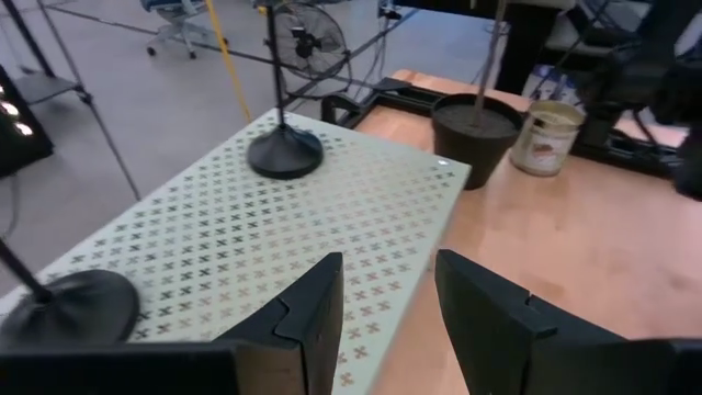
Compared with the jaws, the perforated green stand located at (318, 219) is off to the left.
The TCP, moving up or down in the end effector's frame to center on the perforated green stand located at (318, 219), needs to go 47 mm down.
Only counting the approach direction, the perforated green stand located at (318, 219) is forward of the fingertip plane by 145 mm.
